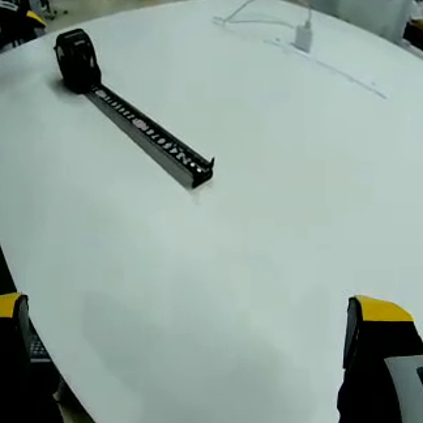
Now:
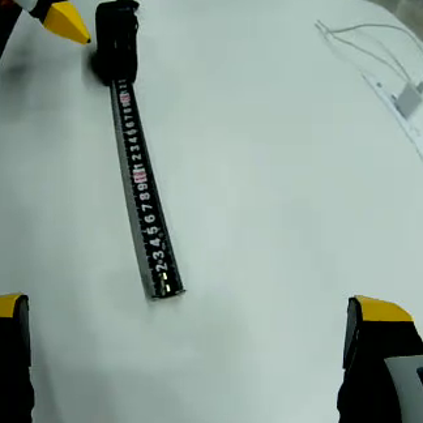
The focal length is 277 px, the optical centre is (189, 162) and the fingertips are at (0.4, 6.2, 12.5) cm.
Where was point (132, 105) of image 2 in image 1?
[109, 94]
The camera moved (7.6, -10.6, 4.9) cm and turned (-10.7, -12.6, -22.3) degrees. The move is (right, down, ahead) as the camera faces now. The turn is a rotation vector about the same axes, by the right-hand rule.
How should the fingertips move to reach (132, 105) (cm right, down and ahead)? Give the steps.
Same point in image 1: (109, 94)
Lens distortion: small
Corrected for the turn = (109, 94) rotated by (10.7, 12.6, 22.3) degrees = (210, 24)
Disparity in y = 24 − 105 = -81 px
Pixels from centre = 24 − 162 = -138 px
Depth = (focal length × move down − pixels from centre × move ahead) / disparity = (277 × (-10.6) − (-138) × 4.9) / (-81) = (-2936.2 − (-676.2)) / (-81) = -2260 / (-81) = 27.9 cm
Right of the camera ≈ -5.9 cm
Down from the camera ≈ -5.9 cm
Offset = (right, down, depth) − fingertips = (-5.9, -5.9, 27.9) − (0.4, 6.2, 12.5) = (-6.3, -12.1, 15.4) cm
Is that point where the fingertips would close? no
